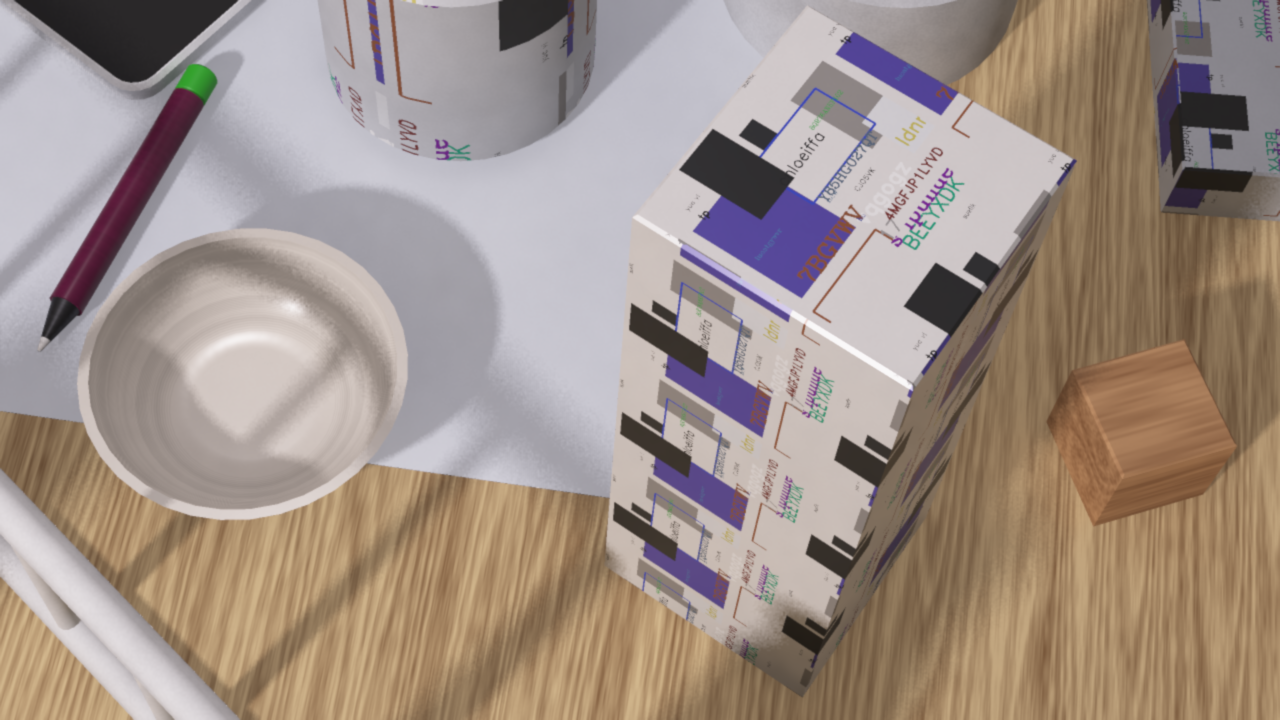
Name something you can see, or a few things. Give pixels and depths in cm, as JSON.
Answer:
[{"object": "box", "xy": [813, 338], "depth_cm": 41.6}, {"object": "cube", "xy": [1140, 432], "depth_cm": 58.1}]

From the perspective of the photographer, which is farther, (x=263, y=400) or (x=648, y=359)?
(x=263, y=400)

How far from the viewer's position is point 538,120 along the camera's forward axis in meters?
0.64

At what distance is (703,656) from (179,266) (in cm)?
18.8

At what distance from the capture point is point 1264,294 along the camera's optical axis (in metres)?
0.64

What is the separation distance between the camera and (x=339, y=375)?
2.003 ft

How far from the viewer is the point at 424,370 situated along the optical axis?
0.62 m

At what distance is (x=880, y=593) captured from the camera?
0.59 metres

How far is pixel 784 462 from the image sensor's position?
46.8 cm

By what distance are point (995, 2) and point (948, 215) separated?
0.24 metres

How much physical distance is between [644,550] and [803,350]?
15.4cm

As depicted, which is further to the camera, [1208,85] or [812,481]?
[1208,85]

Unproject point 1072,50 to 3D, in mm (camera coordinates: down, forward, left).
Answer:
(-101, 683, -141)

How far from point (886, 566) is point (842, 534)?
0.339ft

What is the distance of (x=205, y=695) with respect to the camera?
475 mm

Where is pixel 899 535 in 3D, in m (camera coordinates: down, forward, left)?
(0.047, 0.560, -0.070)

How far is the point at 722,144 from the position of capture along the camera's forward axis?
0.43 m
